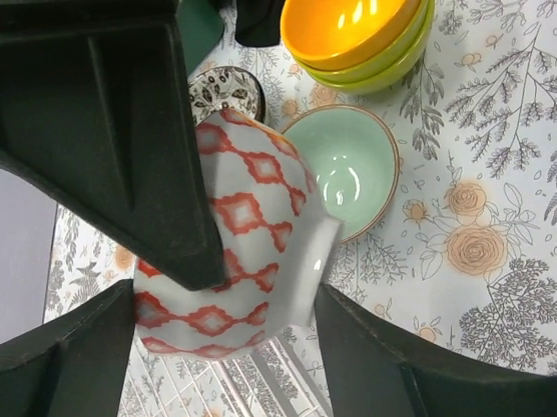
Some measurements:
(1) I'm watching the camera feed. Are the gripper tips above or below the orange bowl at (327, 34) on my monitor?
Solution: In the camera image, the gripper tips are below the orange bowl at (327, 34).
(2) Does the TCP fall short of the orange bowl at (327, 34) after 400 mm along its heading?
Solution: No.
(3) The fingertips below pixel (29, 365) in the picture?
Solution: No.
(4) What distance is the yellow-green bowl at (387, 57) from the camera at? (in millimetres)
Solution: The yellow-green bowl at (387, 57) is at a depth of 289 mm.
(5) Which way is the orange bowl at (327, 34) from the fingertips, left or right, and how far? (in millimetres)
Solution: The TCP must translate sideways to align with the orange bowl at (327, 34), by 84 mm to the right.
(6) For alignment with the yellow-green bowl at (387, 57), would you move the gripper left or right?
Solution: Horizontally, the yellow-green bowl at (387, 57) is offset from the gripper to the right.
